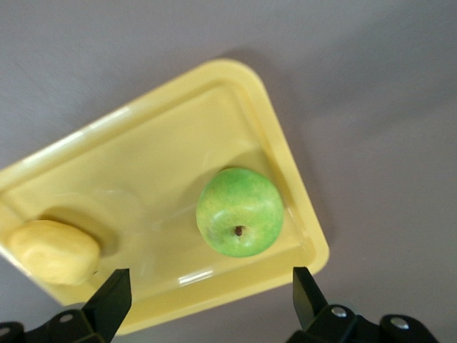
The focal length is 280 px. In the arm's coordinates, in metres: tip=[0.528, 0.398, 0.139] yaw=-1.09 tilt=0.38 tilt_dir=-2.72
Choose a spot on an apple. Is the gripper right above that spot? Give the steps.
Apple: at (240, 211)
Where the gripper would land: (218, 196)
Gap right in the picture: about 0.018 m
Gap up in the picture: about -0.007 m
Picture right, in the arm's axes = (cos(yaw), sin(yaw)) = (cos(-1.09), sin(-1.09)) = (0.462, -0.887)
Picture up, in the arm's axes = (-sin(yaw), cos(yaw)) = (0.887, 0.462)
Move = gap right * picture right + gap up * picture up = 0.018 * (0.462, -0.887) + (-0.007) * (0.887, 0.462) = (0.002, -0.019) m
Target = tip + move = (0.528, 0.398) + (0.002, -0.019) = (0.530, 0.379) m
Distance to move = sqrt(0.002^2 + (-0.019)^2) = 0.019 m
Lined up (within 0.02 m)? 0.019 < 0.02, so yes
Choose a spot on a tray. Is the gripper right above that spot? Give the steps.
Tray: at (178, 143)
Where the gripper would land: (218, 196)
Gap right in the picture: about -0.041 m
Gap up in the picture: about 0.027 m
Picture right, in the arm's axes = (cos(yaw), sin(yaw)) = (cos(-1.09), sin(-1.09)) = (0.462, -0.887)
Picture up, in the arm's axes = (-sin(yaw), cos(yaw)) = (0.887, 0.462)
Move = gap right * picture right + gap up * picture up = -0.041 * (0.462, -0.887) + 0.027 * (0.887, 0.462) = (0.005, 0.049) m
Target = tip + move = (0.528, 0.398) + (0.005, 0.049) = (0.533, 0.447) m
Distance to move = sqrt(0.005^2 + 0.049^2) = 0.049 m
Lined up (within 0.02 m)? 0.049 >= 0.02, so no
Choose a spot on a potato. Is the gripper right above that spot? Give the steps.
Potato: at (54, 251)
Where the gripper would land: (218, 196)
Gap right in the picture: about -0.175 m
Gap up in the picture: about -0.078 m
Picture right, in the arm's axes = (cos(yaw), sin(yaw)) = (cos(-1.09), sin(-1.09)) = (0.462, -0.887)
Picture up, in the arm's axes = (-sin(yaw), cos(yaw)) = (0.887, 0.462)
Move = gap right * picture right + gap up * picture up = -0.175 * (0.462, -0.887) + (-0.078) * (0.887, 0.462) = (-0.150, 0.119) m
Target = tip + move = (0.528, 0.398) + (-0.150, 0.119) = (0.378, 0.517) m
Distance to move = sqrt((-0.150)^2 + 0.119^2) = 0.191 m
Lined up (within 0.02 m)? 0.191 >= 0.02, so no
